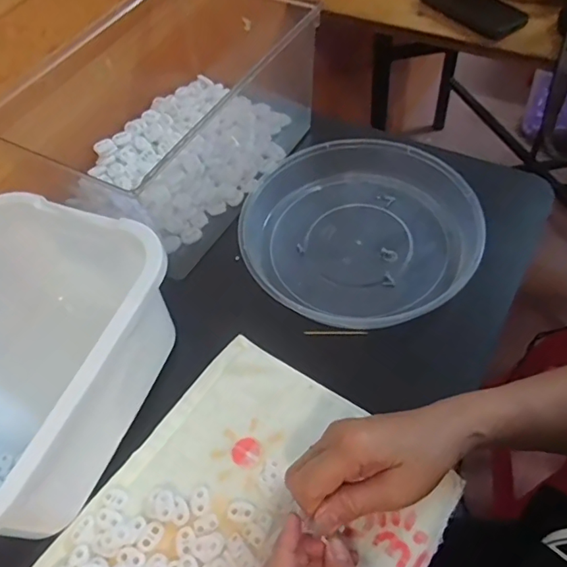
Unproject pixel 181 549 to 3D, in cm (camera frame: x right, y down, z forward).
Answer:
(-7.6, 19.9, 36.7)

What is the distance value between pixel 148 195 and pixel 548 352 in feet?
2.140

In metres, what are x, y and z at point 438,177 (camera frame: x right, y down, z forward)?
(0.166, -0.113, 0.536)

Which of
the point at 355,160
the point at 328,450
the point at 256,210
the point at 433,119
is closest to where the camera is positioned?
the point at 328,450

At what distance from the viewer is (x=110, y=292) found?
0.500m

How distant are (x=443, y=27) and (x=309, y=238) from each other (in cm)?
47.8

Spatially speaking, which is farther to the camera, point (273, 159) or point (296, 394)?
point (273, 159)

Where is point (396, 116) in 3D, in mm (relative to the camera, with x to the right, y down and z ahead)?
(411, -603, 1836)

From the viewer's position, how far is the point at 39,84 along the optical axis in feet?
1.743

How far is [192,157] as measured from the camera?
0.582 meters

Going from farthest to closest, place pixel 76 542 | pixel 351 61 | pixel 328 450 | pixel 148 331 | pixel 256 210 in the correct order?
pixel 351 61
pixel 256 210
pixel 148 331
pixel 76 542
pixel 328 450

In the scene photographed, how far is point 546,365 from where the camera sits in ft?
2.606

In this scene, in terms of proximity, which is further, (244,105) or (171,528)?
(244,105)

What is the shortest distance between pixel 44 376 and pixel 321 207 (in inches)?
13.19

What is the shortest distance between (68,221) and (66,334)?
14.2cm

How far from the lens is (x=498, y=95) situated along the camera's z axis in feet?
5.479

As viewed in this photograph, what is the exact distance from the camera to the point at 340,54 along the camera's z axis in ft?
3.541

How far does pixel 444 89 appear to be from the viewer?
5.423 feet

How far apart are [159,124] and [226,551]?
47.0cm

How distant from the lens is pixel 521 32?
750 mm

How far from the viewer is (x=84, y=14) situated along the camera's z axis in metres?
0.557

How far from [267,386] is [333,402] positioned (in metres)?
0.060

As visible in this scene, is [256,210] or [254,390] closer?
[254,390]
